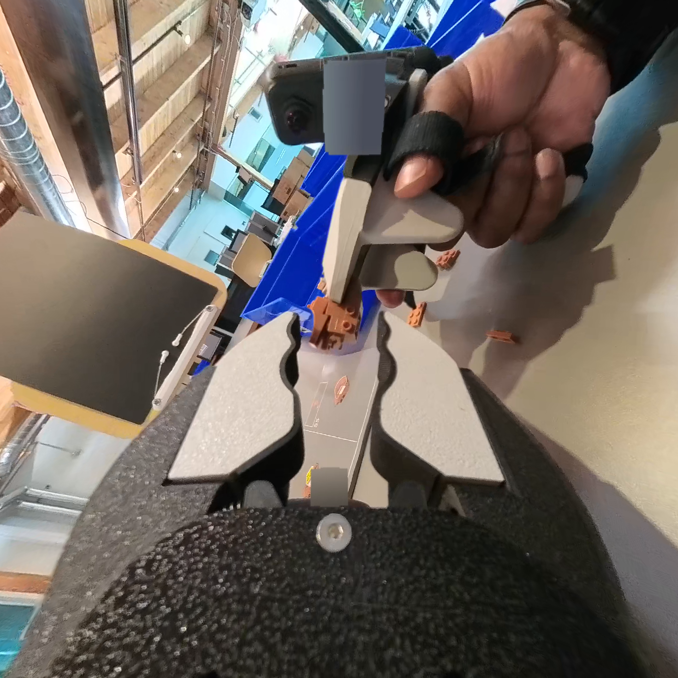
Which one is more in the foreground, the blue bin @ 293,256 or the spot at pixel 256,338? The spot at pixel 256,338
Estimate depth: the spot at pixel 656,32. 13.4 centimetres
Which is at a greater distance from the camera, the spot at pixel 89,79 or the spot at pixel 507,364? The spot at pixel 89,79
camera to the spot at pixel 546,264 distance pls 17.5 centimetres
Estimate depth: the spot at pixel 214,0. 435.3 centimetres
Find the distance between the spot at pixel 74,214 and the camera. 328.4 centimetres
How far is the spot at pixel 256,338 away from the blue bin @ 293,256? 50.5 centimetres
